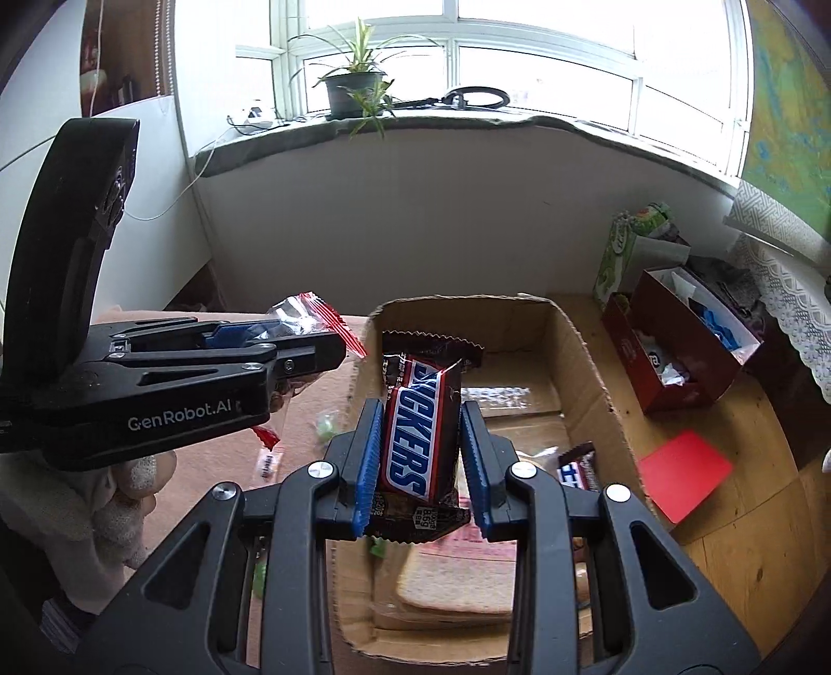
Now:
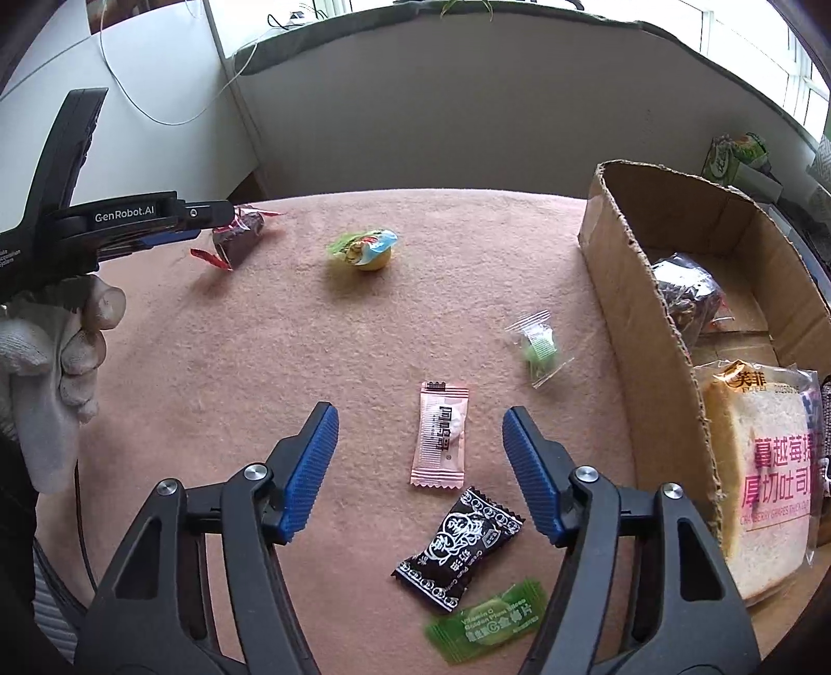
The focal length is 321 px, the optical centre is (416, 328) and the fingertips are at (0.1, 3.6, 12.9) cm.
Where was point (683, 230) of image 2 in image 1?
[485, 334]
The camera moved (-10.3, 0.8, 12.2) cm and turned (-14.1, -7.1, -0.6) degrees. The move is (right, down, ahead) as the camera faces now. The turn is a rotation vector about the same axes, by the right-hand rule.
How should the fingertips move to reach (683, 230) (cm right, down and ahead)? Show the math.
In image 1: (485, 334)
Lens distortion: too large to triangulate
Estimated depth ~ 16.5 cm
Right of the camera ~ 19.4 cm
Down from the camera ~ -7.2 cm
From the fingertips = (right, down, depth) - fingertips = (19.4, -7.2, 16.5) - (0.1, 3.6, 12.9) = (19.3, -10.8, 3.6) cm
Between the fingers? no
